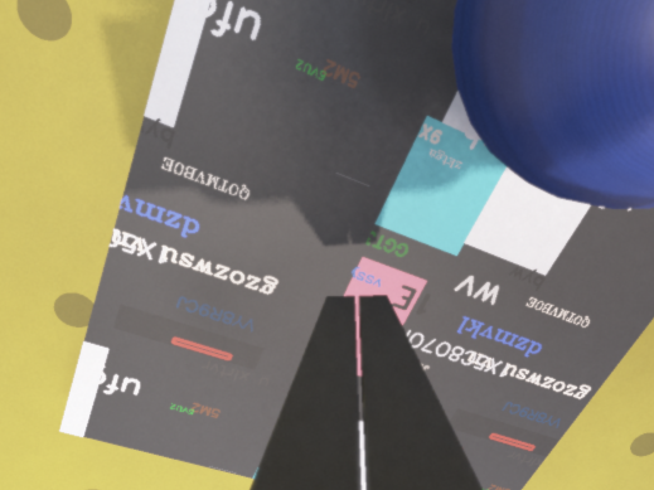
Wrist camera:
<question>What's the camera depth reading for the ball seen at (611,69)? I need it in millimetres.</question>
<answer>Seen from the camera, the ball seen at (611,69) lies at a depth of 57 mm.</answer>
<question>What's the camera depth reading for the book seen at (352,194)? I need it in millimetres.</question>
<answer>Seen from the camera, the book seen at (352,194) lies at a depth of 116 mm.</answer>
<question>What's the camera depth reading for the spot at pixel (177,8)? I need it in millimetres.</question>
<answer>Seen from the camera, the spot at pixel (177,8) lies at a depth of 100 mm.</answer>
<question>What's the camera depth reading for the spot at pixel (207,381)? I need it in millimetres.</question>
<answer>Seen from the camera, the spot at pixel (207,381) lies at a depth of 136 mm.</answer>
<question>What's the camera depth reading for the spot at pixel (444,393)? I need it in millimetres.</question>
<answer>Seen from the camera, the spot at pixel (444,393) lies at a depth of 140 mm.</answer>
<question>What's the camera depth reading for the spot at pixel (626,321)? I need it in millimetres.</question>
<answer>Seen from the camera, the spot at pixel (626,321) lies at a depth of 132 mm.</answer>
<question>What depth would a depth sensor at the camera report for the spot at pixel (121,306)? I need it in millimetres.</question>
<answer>The z-distance from the camera to the spot at pixel (121,306) is 127 mm.</answer>
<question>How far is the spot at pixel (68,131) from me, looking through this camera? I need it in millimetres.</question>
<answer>Seen from the camera, the spot at pixel (68,131) lies at a depth of 124 mm.</answer>
